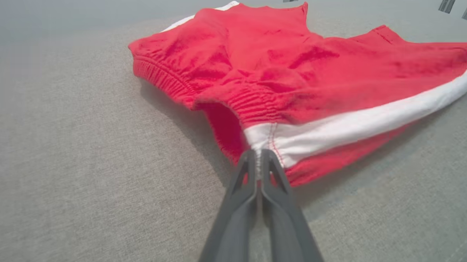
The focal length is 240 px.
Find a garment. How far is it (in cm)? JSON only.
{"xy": [237, 51], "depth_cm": 26.9}
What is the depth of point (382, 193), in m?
0.177
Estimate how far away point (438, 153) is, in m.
0.208
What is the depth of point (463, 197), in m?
0.185
